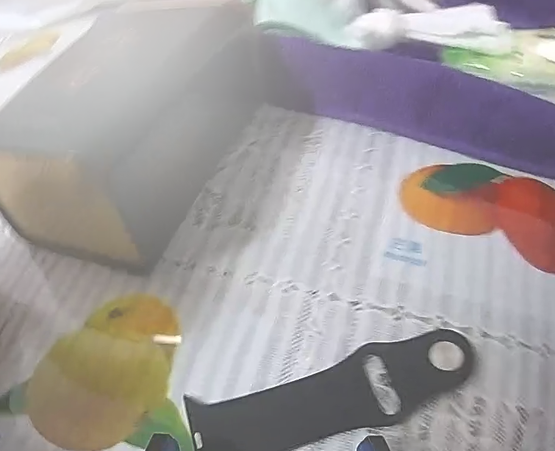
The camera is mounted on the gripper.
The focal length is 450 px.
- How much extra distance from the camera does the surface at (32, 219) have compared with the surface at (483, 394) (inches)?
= 1.6
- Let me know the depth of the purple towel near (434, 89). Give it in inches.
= 7.4
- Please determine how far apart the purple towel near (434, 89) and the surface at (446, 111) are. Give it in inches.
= 0.5
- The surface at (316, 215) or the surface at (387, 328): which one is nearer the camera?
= surface at (387, 328)
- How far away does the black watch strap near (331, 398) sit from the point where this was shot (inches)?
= 5.1
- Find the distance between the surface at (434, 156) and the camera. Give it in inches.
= 7.8
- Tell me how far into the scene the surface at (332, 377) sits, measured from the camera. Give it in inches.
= 5.3
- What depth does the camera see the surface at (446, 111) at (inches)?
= 7.5
